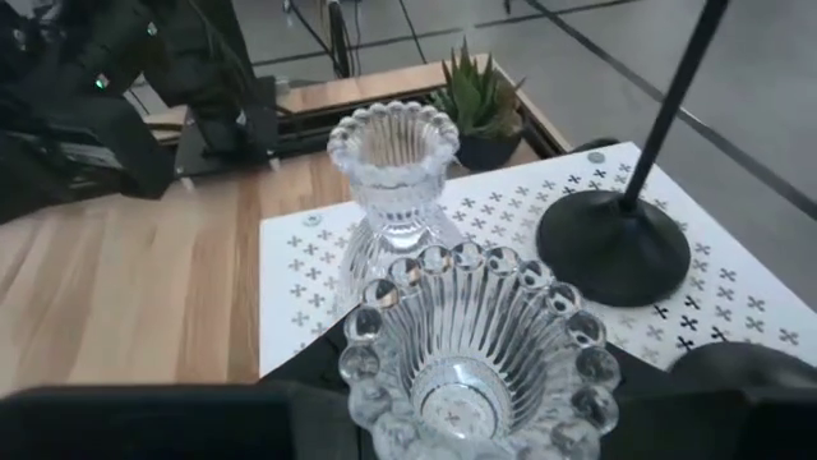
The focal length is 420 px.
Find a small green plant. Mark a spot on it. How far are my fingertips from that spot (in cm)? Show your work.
Where the fingertips would meet: pixel (449, 302), depth ≈ 10.9 cm
Small green plant: pixel (478, 100), depth ≈ 40.9 cm
Forward = object depth − fingertip depth = 40.9 − 10.9 = 30.0 cm
Right of the fingertips ≈ 5.8 cm
Down from the fingertips ≈ -14.8 cm
Total distance = √(forward² + right² + down²) = √(30.0² + 5.8² + (-14.8)²) = 34.0 cm
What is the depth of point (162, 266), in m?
0.418
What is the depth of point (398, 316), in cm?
8.3
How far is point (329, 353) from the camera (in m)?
0.069
